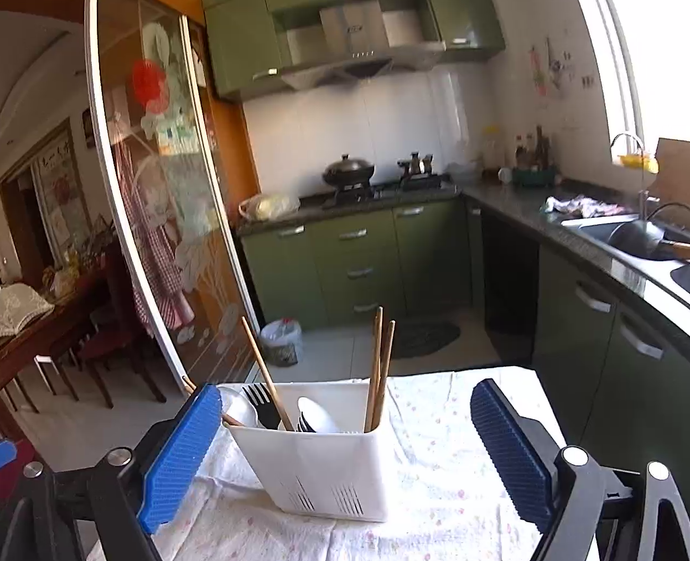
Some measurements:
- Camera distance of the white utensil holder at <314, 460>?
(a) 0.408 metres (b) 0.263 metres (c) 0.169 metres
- b
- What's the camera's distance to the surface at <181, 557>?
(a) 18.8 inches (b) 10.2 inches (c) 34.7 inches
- b
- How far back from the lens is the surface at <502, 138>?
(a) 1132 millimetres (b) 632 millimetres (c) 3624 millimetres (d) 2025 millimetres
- d
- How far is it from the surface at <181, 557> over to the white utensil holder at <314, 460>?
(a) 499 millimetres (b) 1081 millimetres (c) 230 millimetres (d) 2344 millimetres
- c
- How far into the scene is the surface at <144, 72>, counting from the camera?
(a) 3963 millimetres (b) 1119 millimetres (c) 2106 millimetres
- b
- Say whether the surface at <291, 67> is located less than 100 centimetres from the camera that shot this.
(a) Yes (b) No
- b
